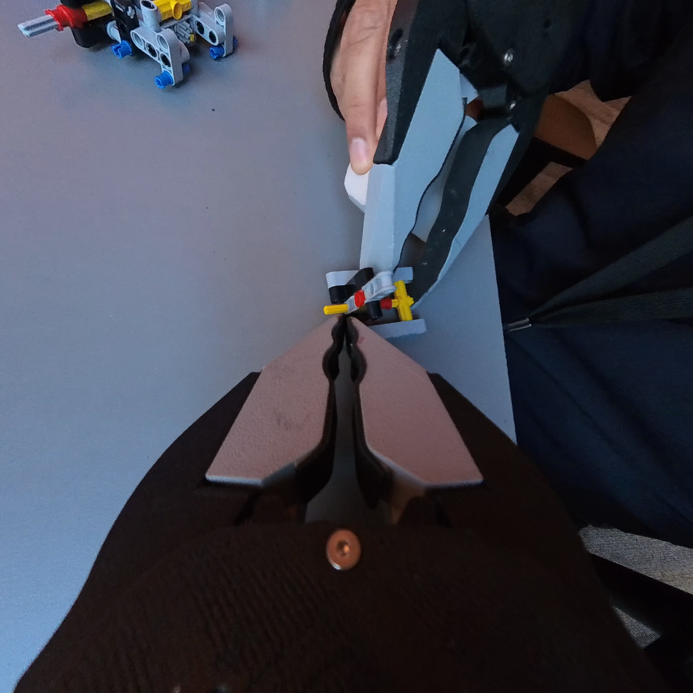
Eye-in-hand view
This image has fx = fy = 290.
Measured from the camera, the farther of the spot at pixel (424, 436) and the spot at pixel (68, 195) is the spot at pixel (68, 195).
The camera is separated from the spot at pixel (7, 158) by 0.133 meters.
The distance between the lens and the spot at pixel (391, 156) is 0.118 meters.
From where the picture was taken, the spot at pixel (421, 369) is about 0.097 meters away.
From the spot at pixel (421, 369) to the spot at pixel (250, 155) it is 0.169 meters.
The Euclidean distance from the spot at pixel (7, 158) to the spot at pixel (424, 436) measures 0.214 meters.
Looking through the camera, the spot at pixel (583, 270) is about 0.216 meters away.
